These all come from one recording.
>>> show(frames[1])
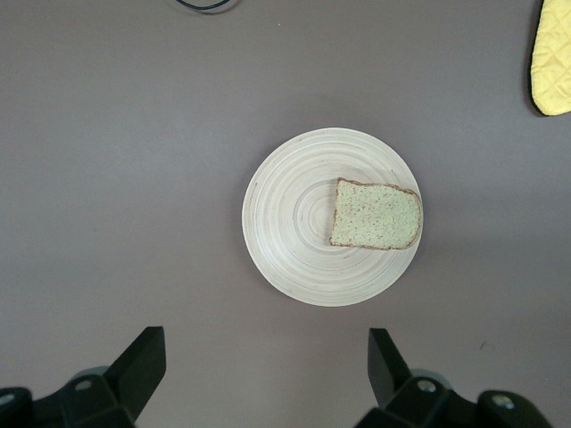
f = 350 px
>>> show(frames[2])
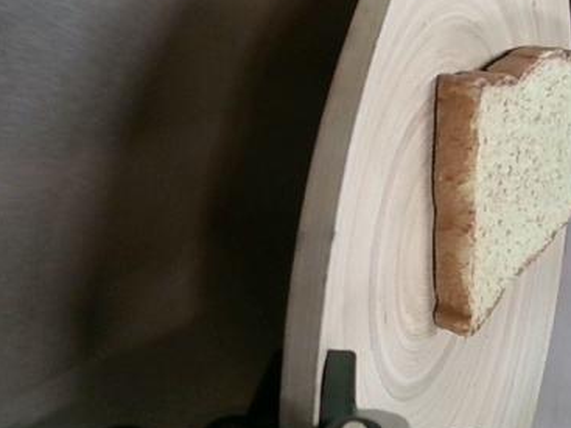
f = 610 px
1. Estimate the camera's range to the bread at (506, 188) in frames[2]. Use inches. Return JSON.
{"answer_in": 9.9}
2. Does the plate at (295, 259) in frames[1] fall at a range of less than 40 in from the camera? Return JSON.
{"answer": true}
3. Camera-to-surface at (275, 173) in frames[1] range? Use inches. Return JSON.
{"answer_in": 23.1}
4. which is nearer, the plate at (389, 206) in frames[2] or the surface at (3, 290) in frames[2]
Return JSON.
{"answer": "surface at (3, 290) in frames[2]"}
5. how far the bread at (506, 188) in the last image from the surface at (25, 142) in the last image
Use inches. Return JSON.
{"answer_in": 7.7}
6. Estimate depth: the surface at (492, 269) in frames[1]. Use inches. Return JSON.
{"answer_in": 24.6}
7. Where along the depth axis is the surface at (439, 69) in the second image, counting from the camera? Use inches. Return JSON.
{"answer_in": 8.8}
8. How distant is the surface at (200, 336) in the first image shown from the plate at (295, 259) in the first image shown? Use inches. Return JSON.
{"answer_in": 9.3}
